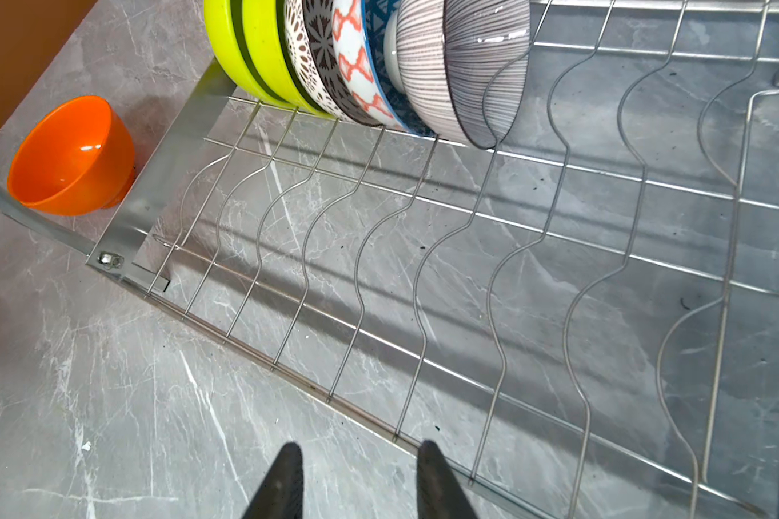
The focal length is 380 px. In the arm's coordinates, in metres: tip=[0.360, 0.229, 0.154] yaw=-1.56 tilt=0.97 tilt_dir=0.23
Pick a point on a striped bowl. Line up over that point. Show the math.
Striped bowl: at (464, 28)
Going straight down, the gripper lands at: (434, 458)
Offset right in the picture: about 0.047 m
Offset up in the picture: about 0.237 m
Picture right, in the arm's axes = (cos(yaw), sin(yaw)) = (cos(-1.56), sin(-1.56)) = (0.011, -1.000)
Picture up, in the arm's axes = (-sin(yaw), cos(yaw)) = (1.000, 0.011)
Move = offset right * picture right + offset up * picture up = 0.047 * (0.011, -1.000) + 0.237 * (1.000, 0.011) = (0.238, -0.044) m
Target = tip + move = (0.360, 0.229) + (0.238, -0.044) = (0.598, 0.185) m
Distance to move = sqrt(0.238^2 + (-0.044)^2) = 0.242 m
Lined up to begin with (within 0.02 m)? 0.242 >= 0.02, so no
